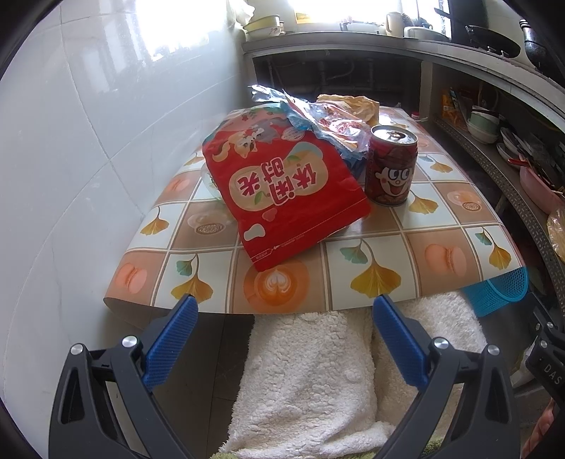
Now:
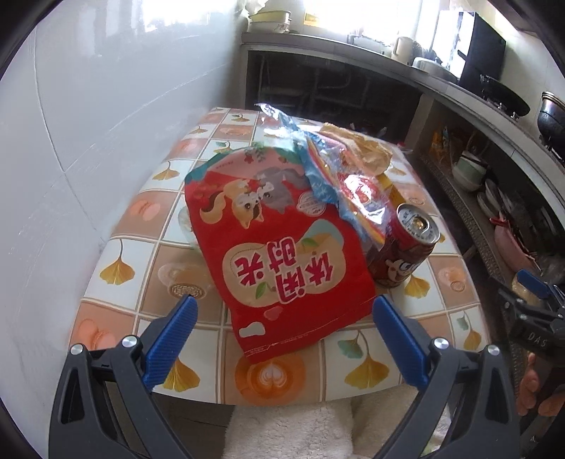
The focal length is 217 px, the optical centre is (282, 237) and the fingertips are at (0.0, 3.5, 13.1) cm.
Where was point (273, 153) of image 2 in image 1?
[262, 111]
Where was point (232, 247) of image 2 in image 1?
[235, 172]
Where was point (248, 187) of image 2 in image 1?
[245, 134]
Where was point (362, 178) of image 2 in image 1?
[347, 121]
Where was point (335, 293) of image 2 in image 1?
[323, 194]
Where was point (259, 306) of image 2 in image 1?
[258, 210]
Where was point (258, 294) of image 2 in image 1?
[256, 200]
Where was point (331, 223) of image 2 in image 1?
[310, 143]
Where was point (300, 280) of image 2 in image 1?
[289, 185]
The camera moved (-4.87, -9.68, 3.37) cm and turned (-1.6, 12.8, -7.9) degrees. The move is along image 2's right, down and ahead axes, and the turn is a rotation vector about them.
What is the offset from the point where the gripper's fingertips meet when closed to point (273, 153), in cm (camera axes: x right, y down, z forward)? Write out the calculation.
In image 1: (262, 111)
Lens distortion: too large to triangulate
Depth ≈ 20.6 cm
Right of the camera ≈ -0.9 cm
Down from the camera ≈ -8.4 cm
From the fingertips = (right, down, depth) − fingertips = (-0.9, -8.4, 20.6) − (0.0, 3.5, 13.1) = (-0.9, -11.9, 7.5) cm
Between the fingers? no
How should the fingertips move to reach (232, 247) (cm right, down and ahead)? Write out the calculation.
In image 1: (235, 172)
Lens distortion: small
With the camera's turn undone = (235, 172) rotated by (1.6, -12.8, 7.9) degrees = (191, 150)
Shift in y = 150 − 247 = -97 px
Pixels from centre = 150 − 237 = -87 px
Depth = (focal length × move down − pixels from centre × move ahead) ÷ shift = (217 × (-9.68) − (-87) × 3.37) ÷ (-97) = (-2100.56 − (-293.19)) ÷ (-97) = -1807.37 ÷ (-97) = 18.6 cm
Right of the camera = (x − centre x) × depth ÷ focal length = (232 − 282) × 18.6 ÷ 217 = -4.3 cm
Down from the camera = (y − centre y) × depth ÷ focal length = (247 − 237) × 18.6 ÷ 217 = 0.9 cm
From the fingertips = (right, down, depth) − fingertips = (-4.3, 0.9, 18.6) − (0.0, 3.5, 13.1) = (-4.3, -2.6, 5.5) cm
Between the fingers? no
